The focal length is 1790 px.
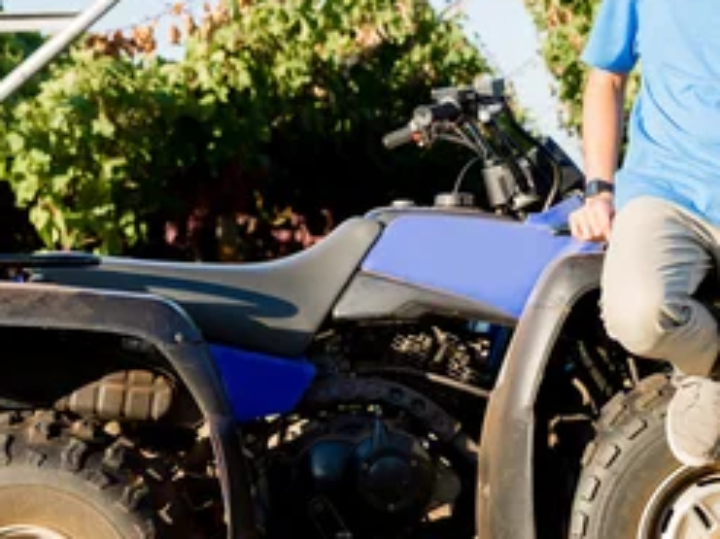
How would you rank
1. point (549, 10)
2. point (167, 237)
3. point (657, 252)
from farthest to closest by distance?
point (167, 237)
point (549, 10)
point (657, 252)

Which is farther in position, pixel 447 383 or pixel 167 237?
pixel 167 237

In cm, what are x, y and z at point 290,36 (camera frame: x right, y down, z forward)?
(-53, -178, 1365)

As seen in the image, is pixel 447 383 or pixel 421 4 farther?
pixel 421 4

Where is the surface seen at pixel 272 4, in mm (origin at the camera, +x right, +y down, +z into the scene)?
(-656, -1995, 13464)

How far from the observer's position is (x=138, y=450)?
3.94m

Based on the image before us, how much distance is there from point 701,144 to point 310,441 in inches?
44.7

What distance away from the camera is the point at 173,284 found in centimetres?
409

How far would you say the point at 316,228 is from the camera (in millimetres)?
15152

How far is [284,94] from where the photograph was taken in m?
13.7

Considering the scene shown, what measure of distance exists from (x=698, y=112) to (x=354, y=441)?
3.58ft

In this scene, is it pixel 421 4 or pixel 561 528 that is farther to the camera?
pixel 421 4

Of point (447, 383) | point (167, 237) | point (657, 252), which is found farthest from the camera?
point (167, 237)

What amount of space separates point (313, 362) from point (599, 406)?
2.35ft

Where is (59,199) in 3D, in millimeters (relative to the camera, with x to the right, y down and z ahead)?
(-2006, -468, 12032)

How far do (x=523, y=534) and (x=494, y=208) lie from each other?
32.8 inches

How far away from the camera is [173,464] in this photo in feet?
13.1

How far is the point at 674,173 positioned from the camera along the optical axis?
3618mm

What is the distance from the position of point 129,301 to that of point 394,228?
0.66 m

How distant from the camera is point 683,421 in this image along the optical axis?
3.75 meters

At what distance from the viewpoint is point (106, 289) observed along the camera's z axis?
159 inches

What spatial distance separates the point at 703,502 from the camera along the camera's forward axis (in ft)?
13.2

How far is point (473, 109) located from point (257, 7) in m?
9.37
